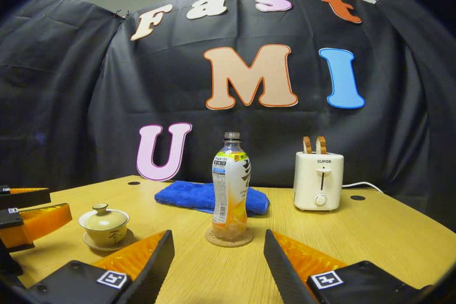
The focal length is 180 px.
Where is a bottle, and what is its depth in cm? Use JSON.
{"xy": [231, 163], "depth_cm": 25.1}
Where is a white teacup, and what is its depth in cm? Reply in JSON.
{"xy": [104, 221], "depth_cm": 22.0}
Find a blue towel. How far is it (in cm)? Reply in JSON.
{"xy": [185, 194], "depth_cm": 46.2}
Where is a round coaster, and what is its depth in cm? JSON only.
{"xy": [246, 239], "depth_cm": 27.6}
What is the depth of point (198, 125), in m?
0.722
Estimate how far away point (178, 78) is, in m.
0.732
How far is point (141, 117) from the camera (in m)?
0.804
